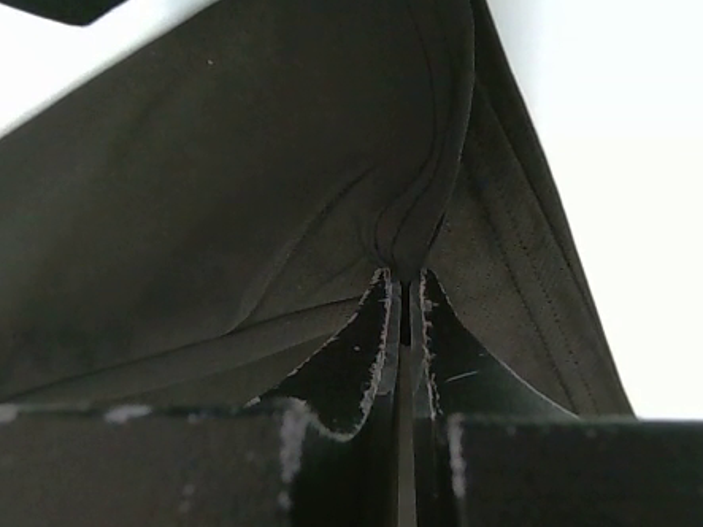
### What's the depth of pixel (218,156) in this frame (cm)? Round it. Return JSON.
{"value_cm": 22}

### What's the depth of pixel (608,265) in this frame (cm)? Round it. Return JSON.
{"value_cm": 22}

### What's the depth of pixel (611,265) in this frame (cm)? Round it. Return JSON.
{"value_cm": 22}

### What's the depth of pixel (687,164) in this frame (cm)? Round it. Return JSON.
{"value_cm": 20}

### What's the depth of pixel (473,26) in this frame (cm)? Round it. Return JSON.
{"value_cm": 19}

